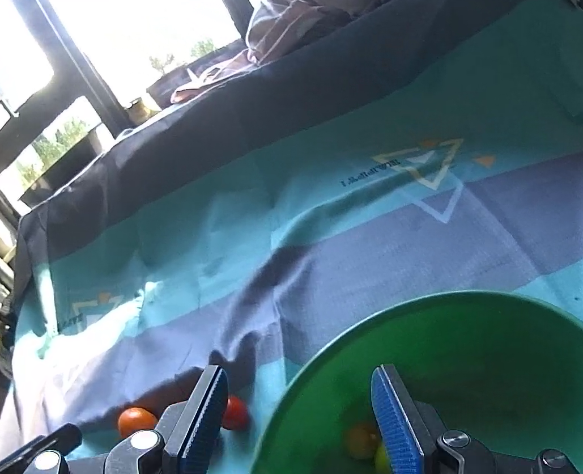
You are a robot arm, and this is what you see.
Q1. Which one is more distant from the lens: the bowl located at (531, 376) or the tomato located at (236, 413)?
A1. The tomato.

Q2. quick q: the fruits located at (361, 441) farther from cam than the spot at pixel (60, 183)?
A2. no

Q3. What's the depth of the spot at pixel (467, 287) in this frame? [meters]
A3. About 0.271 meters from the camera.

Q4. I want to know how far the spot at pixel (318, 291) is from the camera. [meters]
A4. It's roughly 0.349 meters from the lens.

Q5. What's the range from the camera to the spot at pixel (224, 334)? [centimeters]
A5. About 32.0 centimeters from the camera.

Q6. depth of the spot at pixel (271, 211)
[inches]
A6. The spot at pixel (271, 211) sits about 20.3 inches away.

